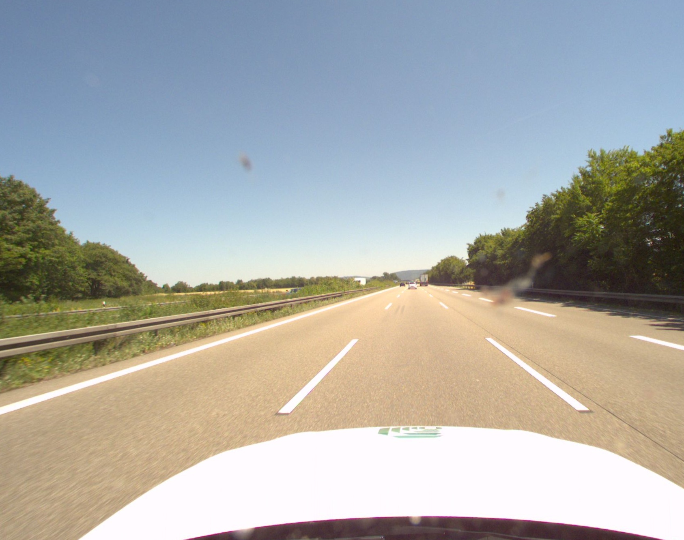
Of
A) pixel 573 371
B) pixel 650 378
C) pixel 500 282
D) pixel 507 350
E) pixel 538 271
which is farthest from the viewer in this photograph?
pixel 500 282

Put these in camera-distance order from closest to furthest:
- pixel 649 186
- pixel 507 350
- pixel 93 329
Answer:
1. pixel 507 350
2. pixel 93 329
3. pixel 649 186

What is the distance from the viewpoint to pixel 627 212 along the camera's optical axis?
61.1 feet

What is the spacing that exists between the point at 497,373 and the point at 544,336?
4652mm

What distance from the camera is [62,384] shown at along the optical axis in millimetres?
6967

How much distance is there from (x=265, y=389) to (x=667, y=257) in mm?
22141

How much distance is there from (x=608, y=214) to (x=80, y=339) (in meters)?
24.1

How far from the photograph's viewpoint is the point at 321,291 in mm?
30725

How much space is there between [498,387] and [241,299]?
44.6ft

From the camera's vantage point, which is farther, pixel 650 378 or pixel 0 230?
pixel 0 230

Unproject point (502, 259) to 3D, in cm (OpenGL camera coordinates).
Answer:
(2034, 136, -4664)

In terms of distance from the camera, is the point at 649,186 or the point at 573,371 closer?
the point at 573,371

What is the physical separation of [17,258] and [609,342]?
6502 cm

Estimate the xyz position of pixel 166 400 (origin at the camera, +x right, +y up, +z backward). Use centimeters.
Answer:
(-222, -169, -556)

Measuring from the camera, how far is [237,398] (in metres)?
5.48

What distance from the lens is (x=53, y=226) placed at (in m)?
66.6

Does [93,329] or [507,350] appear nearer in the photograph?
[507,350]

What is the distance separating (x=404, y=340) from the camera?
32.9ft

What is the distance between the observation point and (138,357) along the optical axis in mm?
9293

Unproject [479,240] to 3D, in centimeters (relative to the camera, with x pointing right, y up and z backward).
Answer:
(2526, 537, -6841)

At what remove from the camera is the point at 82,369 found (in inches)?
323

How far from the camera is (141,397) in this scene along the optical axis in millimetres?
5864

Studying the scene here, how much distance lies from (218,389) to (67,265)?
74.1 meters
